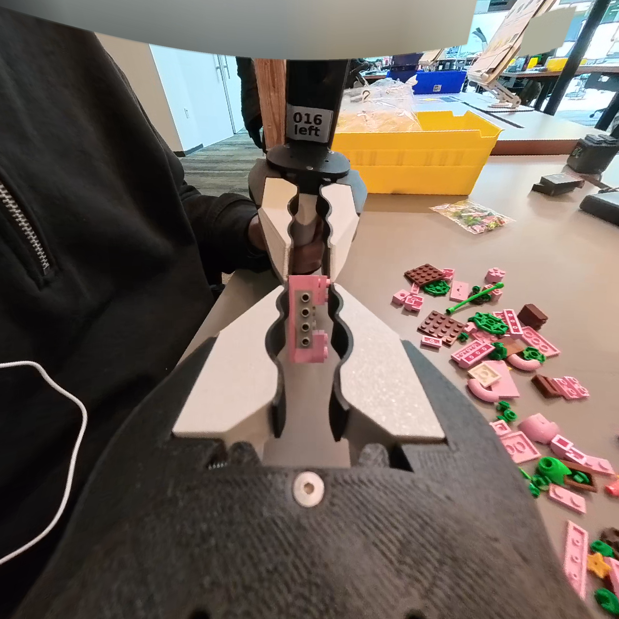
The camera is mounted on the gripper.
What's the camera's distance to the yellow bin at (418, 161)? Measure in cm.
Roughly 44.4 cm
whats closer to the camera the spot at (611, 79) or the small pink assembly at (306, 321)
The small pink assembly at (306, 321)
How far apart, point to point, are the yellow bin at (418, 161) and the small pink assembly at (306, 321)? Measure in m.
Roughly 0.442 m
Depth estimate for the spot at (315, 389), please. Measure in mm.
Roughly 208 mm
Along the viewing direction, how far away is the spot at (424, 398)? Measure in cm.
Roughly 7.2 cm
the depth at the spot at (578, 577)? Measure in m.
Roughly 0.125 m
